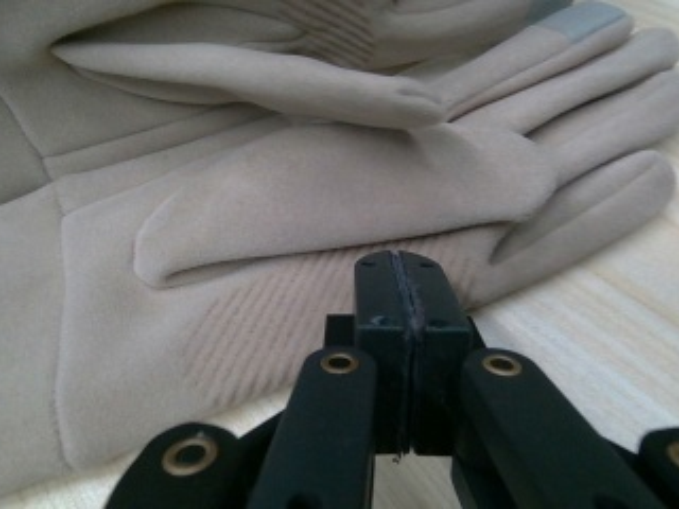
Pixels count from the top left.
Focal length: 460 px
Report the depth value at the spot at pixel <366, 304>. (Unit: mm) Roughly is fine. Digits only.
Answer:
79
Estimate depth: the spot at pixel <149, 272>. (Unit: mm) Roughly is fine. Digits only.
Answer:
111
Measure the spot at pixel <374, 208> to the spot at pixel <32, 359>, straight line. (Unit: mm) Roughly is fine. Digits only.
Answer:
91
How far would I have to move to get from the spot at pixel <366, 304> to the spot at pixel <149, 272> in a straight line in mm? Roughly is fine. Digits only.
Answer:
60
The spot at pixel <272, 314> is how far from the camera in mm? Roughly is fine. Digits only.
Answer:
102
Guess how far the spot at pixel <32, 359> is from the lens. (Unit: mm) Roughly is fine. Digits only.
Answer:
113
